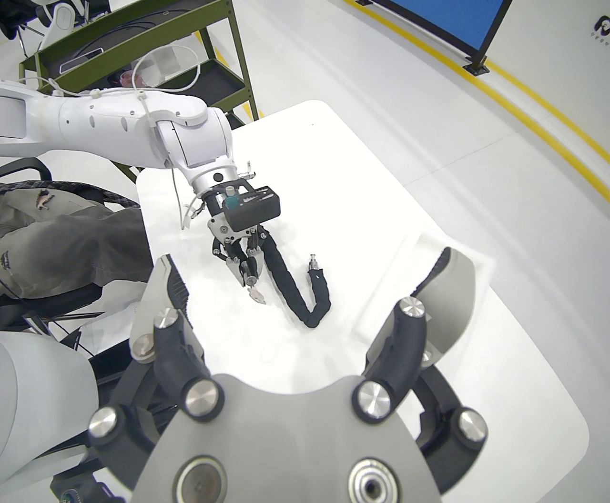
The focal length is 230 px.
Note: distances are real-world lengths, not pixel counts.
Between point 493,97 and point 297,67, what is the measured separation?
1482 millimetres

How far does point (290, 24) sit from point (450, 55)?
4.776ft

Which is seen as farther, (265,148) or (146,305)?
(265,148)

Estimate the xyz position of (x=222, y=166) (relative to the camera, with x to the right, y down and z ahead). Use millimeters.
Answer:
(-107, -117, 347)

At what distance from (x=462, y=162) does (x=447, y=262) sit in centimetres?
160.1

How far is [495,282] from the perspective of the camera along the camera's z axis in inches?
39.75

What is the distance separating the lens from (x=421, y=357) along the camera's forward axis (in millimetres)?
71

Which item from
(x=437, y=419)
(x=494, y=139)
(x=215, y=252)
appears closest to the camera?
(x=437, y=419)

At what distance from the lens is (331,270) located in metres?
0.473

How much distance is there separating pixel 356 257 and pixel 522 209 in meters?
1.321

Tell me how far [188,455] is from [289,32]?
2.768 metres

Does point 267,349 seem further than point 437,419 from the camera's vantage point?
Yes

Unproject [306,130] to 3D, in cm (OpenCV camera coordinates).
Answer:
(3.7, -31.6, 63.0)

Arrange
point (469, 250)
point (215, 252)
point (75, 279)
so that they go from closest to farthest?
point (215, 252) < point (469, 250) < point (75, 279)

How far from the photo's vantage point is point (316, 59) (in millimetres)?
1773

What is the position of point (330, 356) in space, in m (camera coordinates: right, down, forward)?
(0.068, 0.204, 0.410)

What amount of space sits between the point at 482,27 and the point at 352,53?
958mm

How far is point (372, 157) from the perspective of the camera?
1.878 feet

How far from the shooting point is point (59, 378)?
1.107 ft

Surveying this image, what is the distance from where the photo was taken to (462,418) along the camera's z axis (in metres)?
0.064

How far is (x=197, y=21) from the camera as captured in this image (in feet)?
2.272

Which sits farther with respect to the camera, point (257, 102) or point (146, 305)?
point (257, 102)

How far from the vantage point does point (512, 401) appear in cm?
34.8
